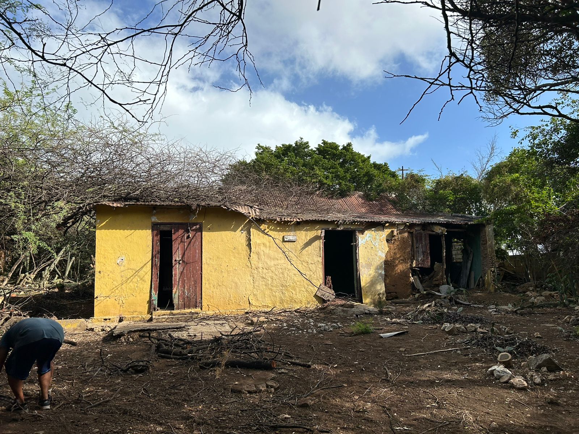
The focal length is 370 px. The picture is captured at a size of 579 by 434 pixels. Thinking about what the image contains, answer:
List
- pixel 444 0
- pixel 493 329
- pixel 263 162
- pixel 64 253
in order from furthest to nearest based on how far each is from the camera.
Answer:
pixel 263 162, pixel 64 253, pixel 493 329, pixel 444 0

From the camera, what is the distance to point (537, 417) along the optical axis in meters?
3.67

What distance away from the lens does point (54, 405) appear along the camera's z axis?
3.97 meters

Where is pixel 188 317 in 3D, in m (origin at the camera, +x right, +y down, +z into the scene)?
(-2.50, 2.49, 9.26)

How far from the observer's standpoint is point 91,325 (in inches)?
333

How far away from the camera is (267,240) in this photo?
10.7 meters

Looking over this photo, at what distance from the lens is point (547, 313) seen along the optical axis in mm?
9711

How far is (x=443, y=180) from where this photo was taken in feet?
70.6

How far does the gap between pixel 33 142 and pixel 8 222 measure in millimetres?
2127

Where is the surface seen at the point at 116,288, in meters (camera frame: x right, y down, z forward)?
(-4.40, 1.81, 9.49)

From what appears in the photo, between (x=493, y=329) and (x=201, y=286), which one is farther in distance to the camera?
(x=201, y=286)

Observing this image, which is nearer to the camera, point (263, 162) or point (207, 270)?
point (207, 270)

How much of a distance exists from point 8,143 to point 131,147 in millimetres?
2891

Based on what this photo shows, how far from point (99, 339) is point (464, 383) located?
21.9 ft

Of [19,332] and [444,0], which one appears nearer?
[444,0]

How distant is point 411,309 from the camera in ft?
35.3

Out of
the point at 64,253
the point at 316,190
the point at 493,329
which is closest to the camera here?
the point at 493,329

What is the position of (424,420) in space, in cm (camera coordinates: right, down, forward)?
(131, 197, 362)

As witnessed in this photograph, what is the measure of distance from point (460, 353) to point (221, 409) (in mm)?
4004

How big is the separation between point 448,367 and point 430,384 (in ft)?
2.87

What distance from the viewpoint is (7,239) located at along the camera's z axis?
961 cm

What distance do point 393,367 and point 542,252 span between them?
9.46 metres

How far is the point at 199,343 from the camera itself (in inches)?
245
